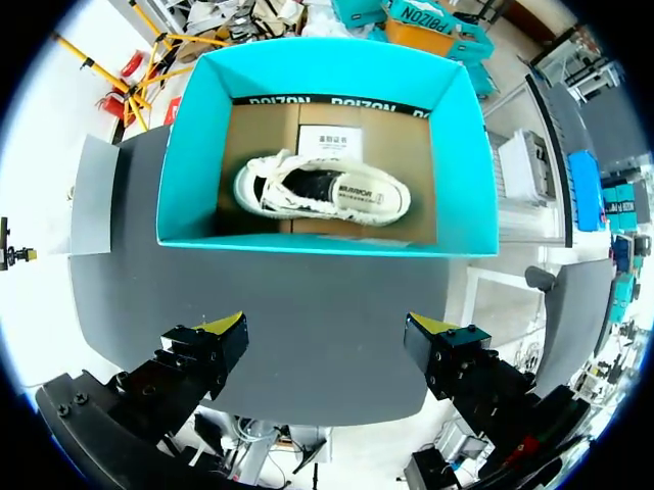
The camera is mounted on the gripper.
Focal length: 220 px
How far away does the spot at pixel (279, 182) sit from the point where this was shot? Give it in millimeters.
262 millimeters.
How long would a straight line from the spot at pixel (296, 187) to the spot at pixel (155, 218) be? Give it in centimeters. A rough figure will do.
32 centimeters.
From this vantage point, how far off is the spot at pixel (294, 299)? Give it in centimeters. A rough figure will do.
35 centimeters.
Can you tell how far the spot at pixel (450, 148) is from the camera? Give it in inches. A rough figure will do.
11 inches.
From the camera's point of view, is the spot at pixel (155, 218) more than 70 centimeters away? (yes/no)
No.
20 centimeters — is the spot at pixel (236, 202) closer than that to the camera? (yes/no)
No.
